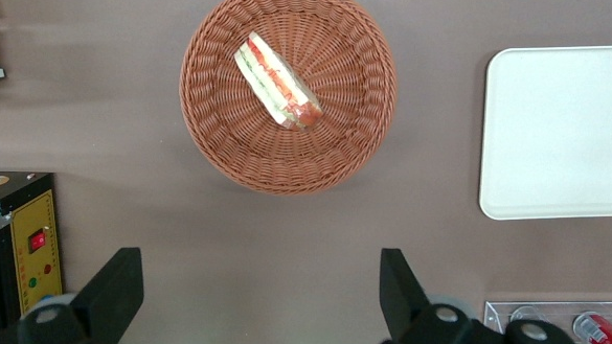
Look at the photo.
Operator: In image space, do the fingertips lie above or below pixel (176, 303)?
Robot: above
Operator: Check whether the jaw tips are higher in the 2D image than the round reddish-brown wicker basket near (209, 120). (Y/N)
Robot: N
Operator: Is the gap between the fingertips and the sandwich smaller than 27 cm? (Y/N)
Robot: N
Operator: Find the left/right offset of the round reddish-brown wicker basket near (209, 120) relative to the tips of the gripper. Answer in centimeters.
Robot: 10.7 cm to the left
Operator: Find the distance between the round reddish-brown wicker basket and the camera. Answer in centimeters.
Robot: about 58.2 cm
